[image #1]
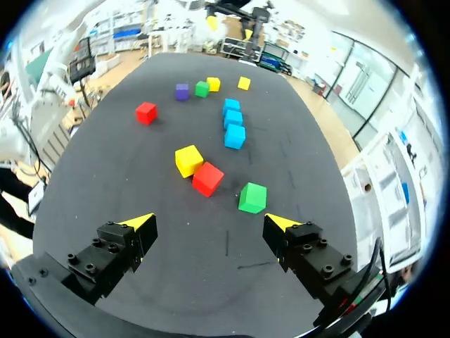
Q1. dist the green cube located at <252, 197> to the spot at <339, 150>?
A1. 2495 mm

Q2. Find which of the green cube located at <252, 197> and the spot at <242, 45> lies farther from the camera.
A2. the spot at <242, 45>

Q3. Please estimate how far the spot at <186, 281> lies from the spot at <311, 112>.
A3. 2966 mm

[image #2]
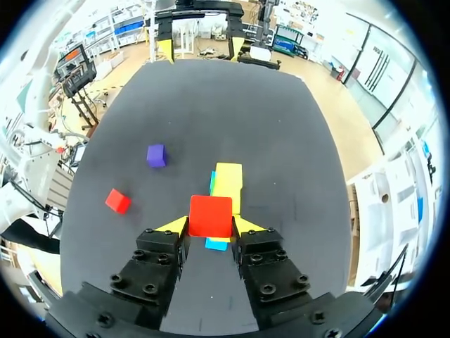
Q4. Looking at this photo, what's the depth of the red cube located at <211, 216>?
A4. 97 mm

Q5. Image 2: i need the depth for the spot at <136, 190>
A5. 243 mm

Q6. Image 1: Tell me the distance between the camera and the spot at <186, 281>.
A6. 135 mm

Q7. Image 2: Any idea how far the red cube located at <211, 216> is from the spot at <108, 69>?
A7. 3290 mm

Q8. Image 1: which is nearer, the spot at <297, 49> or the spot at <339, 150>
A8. the spot at <339, 150>

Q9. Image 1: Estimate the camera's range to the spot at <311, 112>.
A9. 2210 mm

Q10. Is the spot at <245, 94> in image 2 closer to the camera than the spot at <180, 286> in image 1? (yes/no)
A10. no

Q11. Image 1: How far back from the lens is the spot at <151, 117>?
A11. 262 mm

